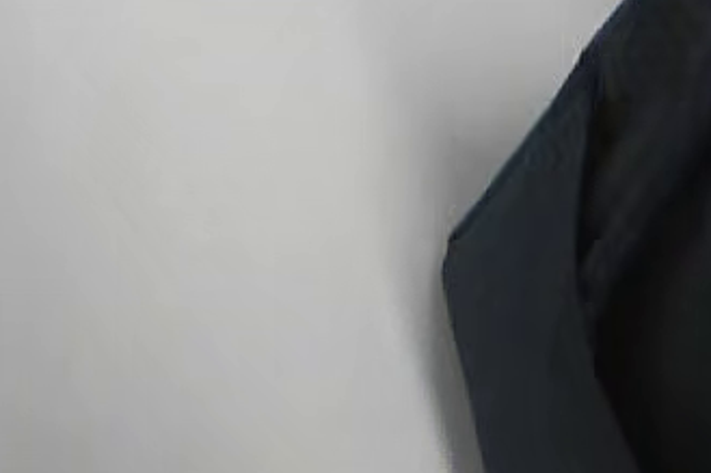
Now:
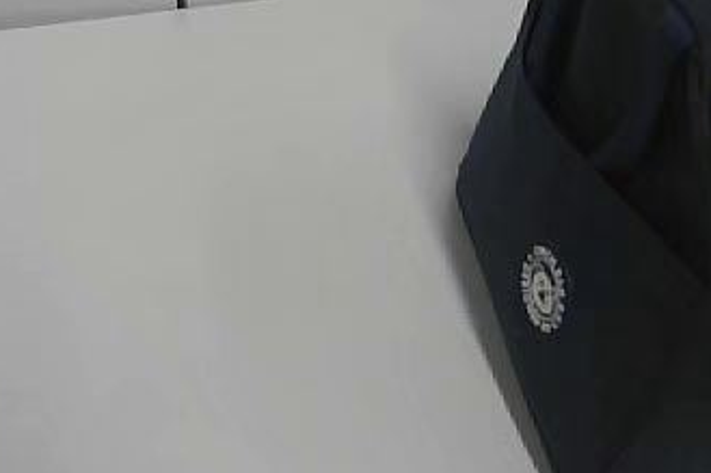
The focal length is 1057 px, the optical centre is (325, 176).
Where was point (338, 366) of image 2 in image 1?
out of view
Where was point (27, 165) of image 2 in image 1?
out of view
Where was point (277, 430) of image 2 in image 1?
out of view
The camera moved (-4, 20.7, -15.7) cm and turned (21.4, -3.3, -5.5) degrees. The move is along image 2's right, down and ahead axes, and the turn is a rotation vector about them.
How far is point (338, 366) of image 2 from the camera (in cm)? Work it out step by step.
Same point in image 1: out of view, so can't triangulate
Depth ≈ 40.1 cm
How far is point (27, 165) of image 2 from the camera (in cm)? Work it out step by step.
Same point in image 1: out of view, so can't triangulate
Depth ≈ 47.1 cm
